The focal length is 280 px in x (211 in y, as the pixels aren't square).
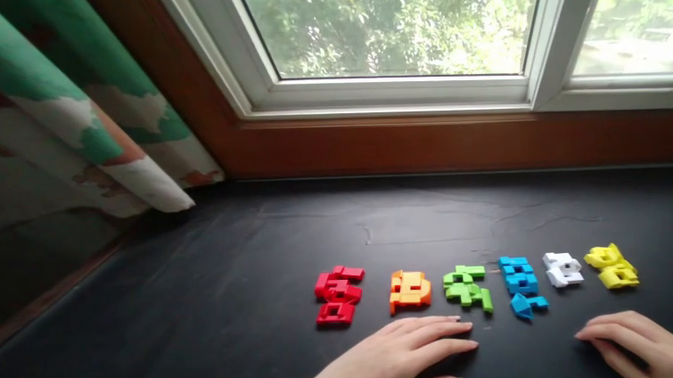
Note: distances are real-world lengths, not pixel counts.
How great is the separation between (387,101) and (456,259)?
421mm

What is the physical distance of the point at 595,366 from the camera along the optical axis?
171mm

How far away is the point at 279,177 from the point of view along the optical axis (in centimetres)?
68.8

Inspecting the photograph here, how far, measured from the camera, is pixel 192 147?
0.62 metres

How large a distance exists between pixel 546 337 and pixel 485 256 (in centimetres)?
14.7

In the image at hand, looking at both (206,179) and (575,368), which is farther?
(206,179)

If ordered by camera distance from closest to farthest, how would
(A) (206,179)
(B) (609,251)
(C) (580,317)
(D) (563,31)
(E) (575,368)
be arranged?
(E) (575,368) → (C) (580,317) → (B) (609,251) → (D) (563,31) → (A) (206,179)

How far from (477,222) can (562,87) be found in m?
0.34

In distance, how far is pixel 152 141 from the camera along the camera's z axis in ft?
1.96

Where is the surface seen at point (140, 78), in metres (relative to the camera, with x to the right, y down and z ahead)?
(-0.242, -0.189, 0.533)

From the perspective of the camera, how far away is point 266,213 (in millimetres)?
558

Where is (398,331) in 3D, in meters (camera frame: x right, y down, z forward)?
(0.053, 0.182, 0.246)

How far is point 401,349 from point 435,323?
48 millimetres

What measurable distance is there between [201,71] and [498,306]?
2.020 feet

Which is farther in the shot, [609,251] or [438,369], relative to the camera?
[609,251]

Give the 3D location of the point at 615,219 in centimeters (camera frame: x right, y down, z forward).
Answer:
(42.3, 5.3, 31.8)

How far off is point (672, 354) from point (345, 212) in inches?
18.36

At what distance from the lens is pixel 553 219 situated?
1.173ft

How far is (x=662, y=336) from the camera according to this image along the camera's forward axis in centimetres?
13.7

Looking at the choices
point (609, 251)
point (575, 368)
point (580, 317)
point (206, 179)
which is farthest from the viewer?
point (206, 179)

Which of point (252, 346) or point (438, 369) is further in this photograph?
point (252, 346)

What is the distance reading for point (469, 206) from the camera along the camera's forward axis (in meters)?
0.44

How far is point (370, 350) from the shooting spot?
0.775 feet
